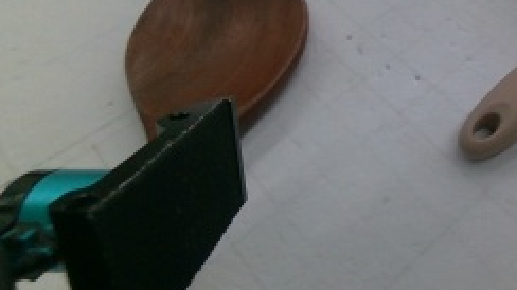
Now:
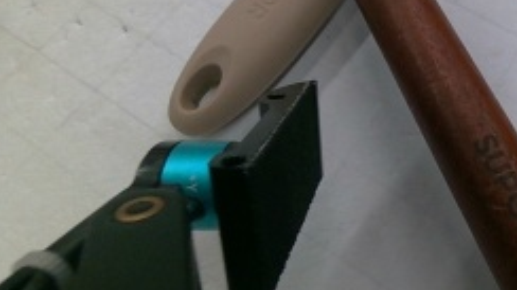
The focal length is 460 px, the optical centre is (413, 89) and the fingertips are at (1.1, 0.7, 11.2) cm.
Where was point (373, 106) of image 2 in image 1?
out of view
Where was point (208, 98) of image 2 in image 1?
[485, 134]
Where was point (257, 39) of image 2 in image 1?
out of view
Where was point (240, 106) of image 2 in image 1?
[503, 146]
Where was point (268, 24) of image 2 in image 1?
out of view
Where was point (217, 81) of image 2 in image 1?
[493, 124]
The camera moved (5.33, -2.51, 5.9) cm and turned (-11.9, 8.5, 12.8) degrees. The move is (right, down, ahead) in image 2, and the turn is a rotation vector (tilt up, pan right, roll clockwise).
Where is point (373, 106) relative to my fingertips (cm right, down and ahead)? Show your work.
In image 1: out of view, so can't triangulate
Depth ≈ 12.8 cm
Right of the camera = (x − centre x) × depth ÷ focal length = (373 − 413) × 12.8 ÷ 460 = -1.1 cm
Down from the camera = (y − centre y) × depth ÷ focal length = (106 − 89) × 12.8 ÷ 460 = 0.5 cm
Offset = (right, down, depth) − fingertips = (-1.1, 0.5, 12.8) − (1.1, 0.7, 11.2) = (-2.2, -0.2, 1.6) cm
Would closing now pinch that exact spot? no
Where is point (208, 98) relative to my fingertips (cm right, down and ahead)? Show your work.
In image 1: (485, 134)
Lens distortion: small
Corrected for the turn = (485, 134) rotated by (11.9, -8.5, -12.8) degrees = (414, 29)
Disparity in x = 414 − 208 = 206 px
Pixels from centre = 414 − 413 = 1 px
Depth = (focal length × move right − pixels from centre × move ahead) ÷ disparity = (460 × 5.33 − 1 × 5.9) ÷ 206 = (2451.8 − 5.9) ÷ 206 = 2445.9 ÷ 206 = 11.9 cm
Right of the camera = (x − centre x) × depth ÷ focal length = (208 − 413) × 11.9 ÷ 460 = -5.3 cm
Down from the camera = (y − centre y) × depth ÷ focal length = (98 − 89) × 11.9 ÷ 460 = 0.2 cm
Offset = (right, down, depth) − fingertips = (-5.3, 0.2, 11.9) − (1.1, 0.7, 11.2) = (-6.4, -0.5, 0.7) cm
Would closing now pinch that exact spot? no
